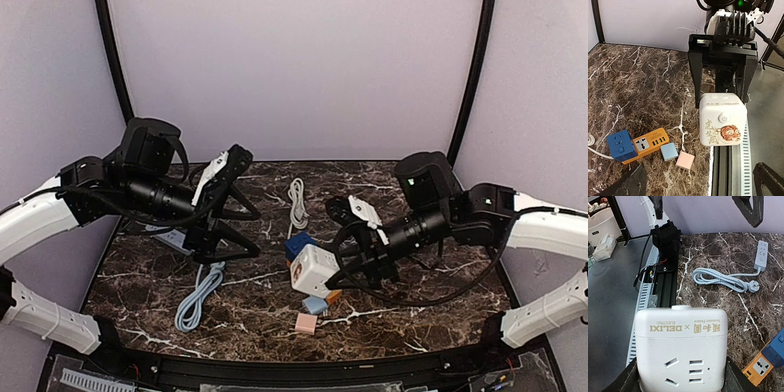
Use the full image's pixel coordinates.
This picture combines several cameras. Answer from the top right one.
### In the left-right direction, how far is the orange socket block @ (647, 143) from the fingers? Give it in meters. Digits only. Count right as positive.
-0.144

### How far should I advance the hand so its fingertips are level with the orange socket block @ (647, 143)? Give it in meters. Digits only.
0.213

